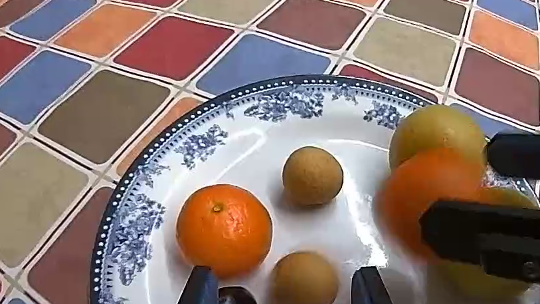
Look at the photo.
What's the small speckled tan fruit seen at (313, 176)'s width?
1.1 inches
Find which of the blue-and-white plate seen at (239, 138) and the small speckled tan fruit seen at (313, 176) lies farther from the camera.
The blue-and-white plate
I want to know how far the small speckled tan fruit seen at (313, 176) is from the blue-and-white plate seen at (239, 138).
2.1 inches
